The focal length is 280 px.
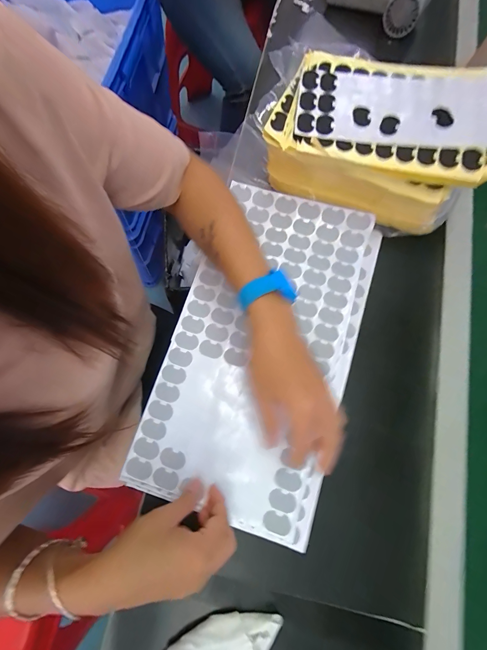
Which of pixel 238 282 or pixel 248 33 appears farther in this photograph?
pixel 248 33

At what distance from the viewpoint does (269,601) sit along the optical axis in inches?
10.82

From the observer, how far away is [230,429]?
32.3 centimetres

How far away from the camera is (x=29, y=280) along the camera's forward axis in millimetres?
182

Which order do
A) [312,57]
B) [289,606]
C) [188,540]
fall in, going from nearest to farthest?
1. [188,540]
2. [289,606]
3. [312,57]

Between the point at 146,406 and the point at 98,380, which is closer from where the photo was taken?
the point at 98,380

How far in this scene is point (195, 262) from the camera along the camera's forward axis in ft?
3.284

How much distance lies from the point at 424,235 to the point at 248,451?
35.7 cm

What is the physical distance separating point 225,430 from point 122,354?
145 millimetres

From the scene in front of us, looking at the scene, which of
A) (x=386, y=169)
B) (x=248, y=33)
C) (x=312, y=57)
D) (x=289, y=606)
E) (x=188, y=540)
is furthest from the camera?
(x=248, y=33)

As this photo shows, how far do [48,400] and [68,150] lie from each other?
190 mm

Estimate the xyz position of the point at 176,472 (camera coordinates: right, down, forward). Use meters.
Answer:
(-0.077, 0.167, 0.304)

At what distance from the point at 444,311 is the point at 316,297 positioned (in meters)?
0.156

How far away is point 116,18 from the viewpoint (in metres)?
0.746

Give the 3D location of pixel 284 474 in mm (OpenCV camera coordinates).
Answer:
(44, 168, 311)

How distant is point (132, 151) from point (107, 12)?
84.1cm

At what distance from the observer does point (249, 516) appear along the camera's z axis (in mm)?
294

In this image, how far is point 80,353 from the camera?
24.6 centimetres

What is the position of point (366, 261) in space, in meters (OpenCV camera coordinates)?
(0.158, -0.081, 0.396)

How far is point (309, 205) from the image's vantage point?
0.401 metres

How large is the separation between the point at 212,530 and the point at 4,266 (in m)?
0.266

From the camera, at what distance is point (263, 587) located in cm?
28.0

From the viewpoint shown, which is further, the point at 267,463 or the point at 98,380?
the point at 267,463
